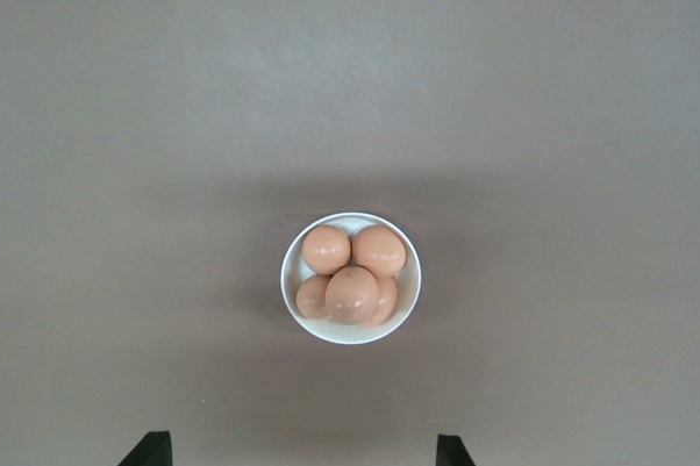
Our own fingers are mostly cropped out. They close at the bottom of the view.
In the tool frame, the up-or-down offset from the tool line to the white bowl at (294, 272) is 4 centimeters up.
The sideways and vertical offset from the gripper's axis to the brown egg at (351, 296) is 2 centimeters to the right and 2 centimeters up.
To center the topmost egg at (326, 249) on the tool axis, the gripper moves 0 centimeters to the right and 6 centimeters up.
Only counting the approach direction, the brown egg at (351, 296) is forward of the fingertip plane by 21 centimeters.
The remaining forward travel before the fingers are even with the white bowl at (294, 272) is 25 centimeters.
